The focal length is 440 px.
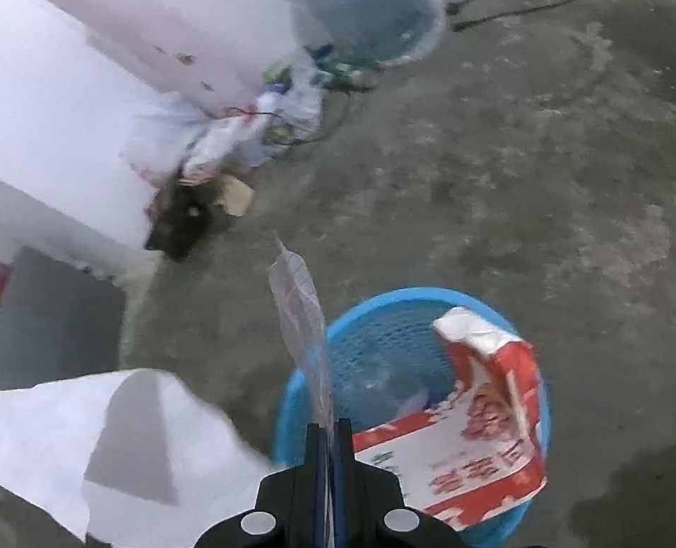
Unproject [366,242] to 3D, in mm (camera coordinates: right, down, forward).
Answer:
(48, -54, 748)

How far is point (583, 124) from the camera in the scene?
576 mm

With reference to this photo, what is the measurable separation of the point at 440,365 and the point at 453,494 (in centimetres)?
18.6

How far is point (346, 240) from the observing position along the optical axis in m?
0.78

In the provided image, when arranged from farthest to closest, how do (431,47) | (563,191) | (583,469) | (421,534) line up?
(431,47) → (563,191) → (583,469) → (421,534)

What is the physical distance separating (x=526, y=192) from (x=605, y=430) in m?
0.35

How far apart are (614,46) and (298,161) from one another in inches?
28.58

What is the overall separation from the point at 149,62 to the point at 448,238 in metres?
0.97

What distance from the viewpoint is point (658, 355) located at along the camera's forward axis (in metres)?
0.39

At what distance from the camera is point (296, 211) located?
912mm

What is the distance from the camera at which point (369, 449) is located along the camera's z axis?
341mm

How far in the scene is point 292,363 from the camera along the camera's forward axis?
0.73 m

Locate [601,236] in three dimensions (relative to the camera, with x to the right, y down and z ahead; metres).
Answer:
(0.340, -0.059, 0.494)

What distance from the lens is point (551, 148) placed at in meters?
0.60

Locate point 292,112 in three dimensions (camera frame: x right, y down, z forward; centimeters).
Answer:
(-10.4, -38.4, 98.3)

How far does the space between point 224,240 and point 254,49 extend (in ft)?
1.96

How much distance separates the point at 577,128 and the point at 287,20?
0.85 meters

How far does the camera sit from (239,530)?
6.9cm

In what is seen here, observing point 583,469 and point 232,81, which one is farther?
point 232,81

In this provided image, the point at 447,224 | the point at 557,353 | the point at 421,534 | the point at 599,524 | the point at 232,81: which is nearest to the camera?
the point at 421,534

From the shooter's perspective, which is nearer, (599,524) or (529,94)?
(599,524)

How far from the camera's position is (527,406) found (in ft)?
0.79

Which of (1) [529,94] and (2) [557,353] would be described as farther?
(1) [529,94]
